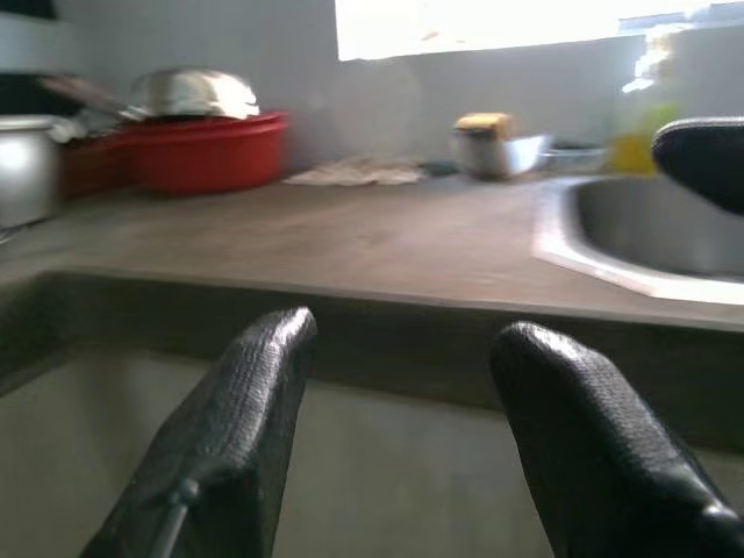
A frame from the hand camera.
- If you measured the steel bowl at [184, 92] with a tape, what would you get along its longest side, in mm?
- 184 millimeters.
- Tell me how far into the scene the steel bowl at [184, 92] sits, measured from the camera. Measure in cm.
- 72.4 centimeters.
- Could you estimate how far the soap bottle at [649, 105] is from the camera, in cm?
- 65.3 centimeters.
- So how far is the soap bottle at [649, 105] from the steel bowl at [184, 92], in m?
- 0.682 meters.
